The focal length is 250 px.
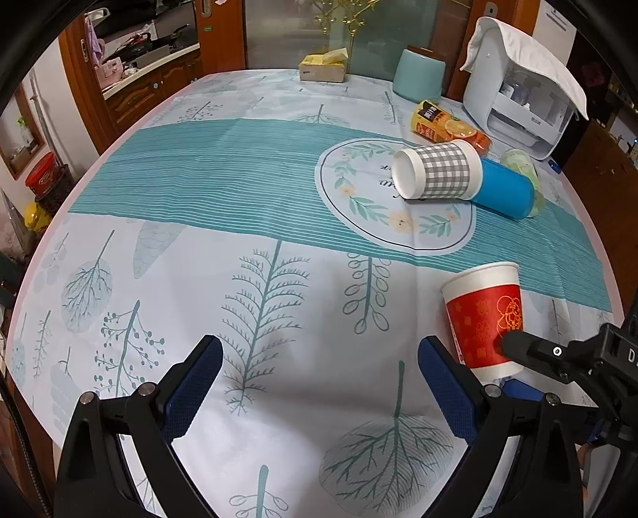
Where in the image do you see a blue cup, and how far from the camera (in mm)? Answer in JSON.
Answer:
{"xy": [505, 191], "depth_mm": 216}

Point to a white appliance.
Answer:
(514,92)

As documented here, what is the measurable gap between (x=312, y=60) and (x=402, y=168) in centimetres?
43.6

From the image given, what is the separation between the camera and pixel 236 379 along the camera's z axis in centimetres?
15.4

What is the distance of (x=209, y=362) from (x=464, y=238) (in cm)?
26.0

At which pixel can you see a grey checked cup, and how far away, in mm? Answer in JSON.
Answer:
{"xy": [437, 169], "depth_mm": 205}

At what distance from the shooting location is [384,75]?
515 millimetres

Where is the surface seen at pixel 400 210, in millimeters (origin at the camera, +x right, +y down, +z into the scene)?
(87, -62, 241)

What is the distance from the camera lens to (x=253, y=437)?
0.135 metres

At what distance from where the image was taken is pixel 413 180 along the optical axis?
216 mm

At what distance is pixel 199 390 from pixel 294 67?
76.9 cm

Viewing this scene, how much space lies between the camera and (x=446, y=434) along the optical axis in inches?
5.38

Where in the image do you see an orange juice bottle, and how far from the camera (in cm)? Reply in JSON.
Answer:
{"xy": [447, 126], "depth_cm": 27.9}

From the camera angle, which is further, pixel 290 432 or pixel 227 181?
pixel 227 181

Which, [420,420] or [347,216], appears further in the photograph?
[347,216]

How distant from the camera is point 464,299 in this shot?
0.146 m

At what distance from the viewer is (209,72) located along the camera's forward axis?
522 mm

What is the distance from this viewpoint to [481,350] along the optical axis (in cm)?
13.1

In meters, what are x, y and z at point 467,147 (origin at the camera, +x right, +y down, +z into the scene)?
(0.162, -0.134, 0.205)

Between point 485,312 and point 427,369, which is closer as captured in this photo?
point 427,369

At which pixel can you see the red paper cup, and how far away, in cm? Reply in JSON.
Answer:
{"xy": [485, 319], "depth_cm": 13.2}

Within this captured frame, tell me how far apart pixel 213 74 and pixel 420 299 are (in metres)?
0.789

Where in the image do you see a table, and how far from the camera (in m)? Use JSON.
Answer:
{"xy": [168, 255], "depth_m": 0.200}
